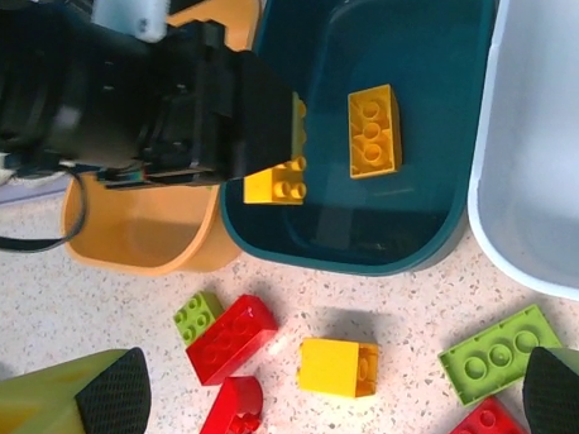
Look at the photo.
[request] In image pixel coordinates, with x growing rightward, does the yellow block seen at (338,368) have a smaller x value than the red brick seen at (229,337)?
[reply] No.
[request] Which way, right or left, would I slide the gripper in a photo edit to move it toward the red brick seen at (229,337)?
[reply] Left.
